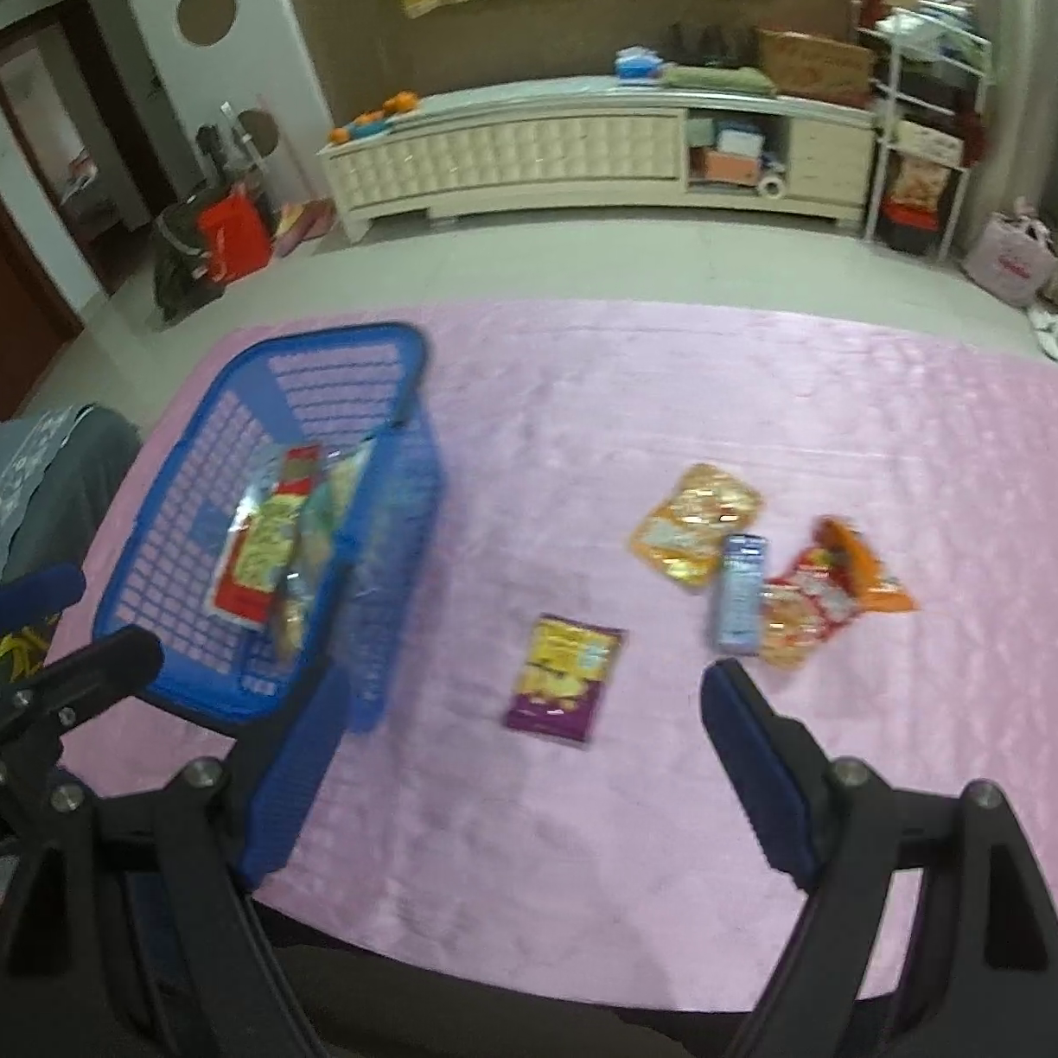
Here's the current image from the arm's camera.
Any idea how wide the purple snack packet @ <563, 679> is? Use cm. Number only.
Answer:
4.9
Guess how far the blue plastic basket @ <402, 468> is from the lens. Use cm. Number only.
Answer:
28.3
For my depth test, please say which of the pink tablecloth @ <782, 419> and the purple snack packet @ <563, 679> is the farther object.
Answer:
pink tablecloth
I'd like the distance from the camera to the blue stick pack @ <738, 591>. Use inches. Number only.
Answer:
11.6
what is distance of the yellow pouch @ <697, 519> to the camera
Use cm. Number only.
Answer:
34.3
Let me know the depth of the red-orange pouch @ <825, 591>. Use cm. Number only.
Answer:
29.5
